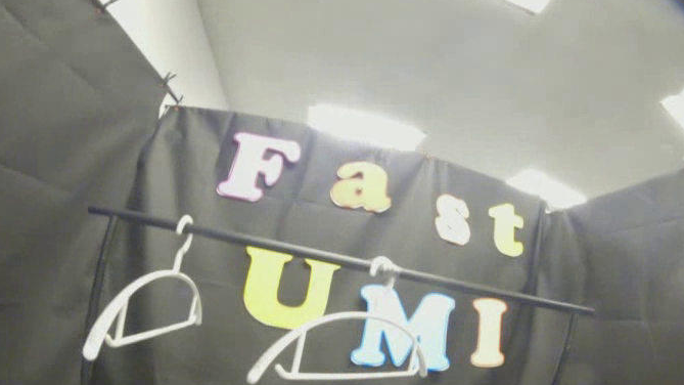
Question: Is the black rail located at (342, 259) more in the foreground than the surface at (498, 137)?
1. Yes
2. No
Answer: 1. Yes

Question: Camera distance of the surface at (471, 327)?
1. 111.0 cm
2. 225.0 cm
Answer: 1. 111.0 cm

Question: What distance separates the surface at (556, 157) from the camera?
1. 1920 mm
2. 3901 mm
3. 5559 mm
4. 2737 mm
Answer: 4. 2737 mm

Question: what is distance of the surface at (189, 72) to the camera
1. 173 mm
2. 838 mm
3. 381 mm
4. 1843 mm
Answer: 4. 1843 mm

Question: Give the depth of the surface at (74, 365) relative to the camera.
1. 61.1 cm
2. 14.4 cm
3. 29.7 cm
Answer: 1. 61.1 cm

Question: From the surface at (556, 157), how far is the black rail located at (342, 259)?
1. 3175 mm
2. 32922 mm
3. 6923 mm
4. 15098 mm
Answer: 1. 3175 mm

